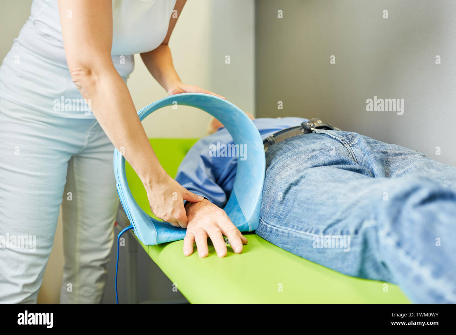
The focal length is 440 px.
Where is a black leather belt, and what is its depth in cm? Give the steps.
Position in the image: (296, 131)
Edges: (262, 142), (338, 128)
Apparent size = √((338 - 262)² + (142 - 128)²) = 77 px
True size ≈ 18.8 cm
Depth = focal length · true size / apparent size = 440 · 18.8 / 77 = 107.4 cm
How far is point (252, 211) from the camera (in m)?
0.919
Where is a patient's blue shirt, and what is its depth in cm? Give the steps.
Position in the image: (219, 166)
Edges: (183, 186), (301, 118)
Apparent size = √((301 - 183)² + (186 - 118)²) = 136 px
True size ≈ 35.2 cm
Depth = focal length · true size / apparent size = 440 · 35.2 / 136 = 113.9 cm
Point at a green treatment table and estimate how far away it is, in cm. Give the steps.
Position in the image: (252, 264)
Edges: (129, 186), (407, 302)
Apparent size = √((407 - 129)² + (302 - 186)²) = 301 px
True size ≈ 50.8 cm
Depth = focal length · true size / apparent size = 440 · 50.8 / 301 = 74.3 cm
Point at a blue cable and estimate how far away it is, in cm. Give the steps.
Position in the image: (117, 262)
Edges: (116, 303), (123, 228)
Apparent size = √((123 - 116)² + (303 - 228)²) = 75 px
True size ≈ 16.2 cm
Depth = focal length · true size / apparent size = 440 · 16.2 / 75 = 95.0 cm
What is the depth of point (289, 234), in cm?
82.1
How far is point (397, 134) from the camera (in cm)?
126.2
